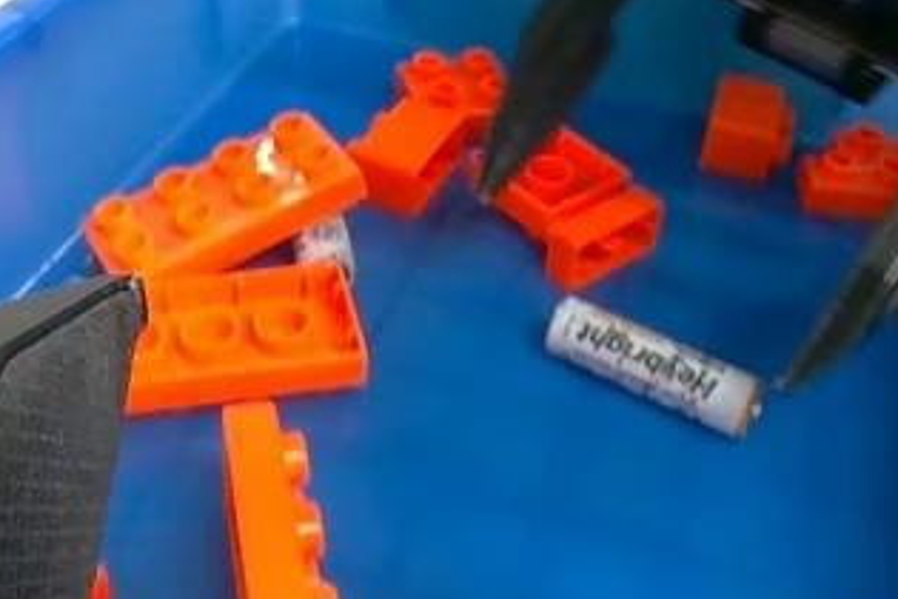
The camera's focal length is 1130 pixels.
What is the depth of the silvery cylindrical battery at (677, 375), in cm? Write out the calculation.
Real size ≈ 4.6 cm
Edge pixels: (554, 319), (756, 412)
Size in the image = √((756 − 554)² + (412 − 319)²) = 222 px
Depth = focal length × real size ÷ size in the image = 1130 × 4.6 ÷ 222 = 23.4 cm
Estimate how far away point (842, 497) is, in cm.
22.4
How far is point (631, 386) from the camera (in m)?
0.24
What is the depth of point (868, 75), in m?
0.25
